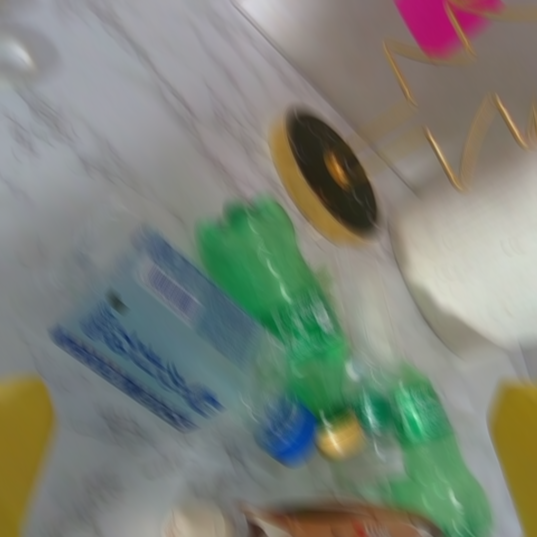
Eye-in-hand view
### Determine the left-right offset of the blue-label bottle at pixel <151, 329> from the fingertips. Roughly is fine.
5 centimetres to the left.

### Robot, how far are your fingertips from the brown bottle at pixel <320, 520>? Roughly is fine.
15 centimetres, roughly.

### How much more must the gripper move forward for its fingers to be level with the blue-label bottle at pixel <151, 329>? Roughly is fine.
7 centimetres in the pointing direction.

